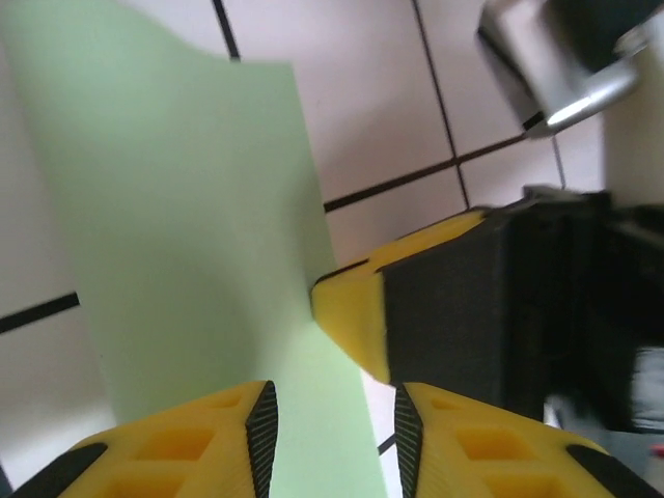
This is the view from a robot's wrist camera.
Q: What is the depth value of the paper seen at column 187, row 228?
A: Approximately 5 in.
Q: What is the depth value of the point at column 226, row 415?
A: Approximately 3 in.
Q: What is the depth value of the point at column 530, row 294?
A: Approximately 4 in.
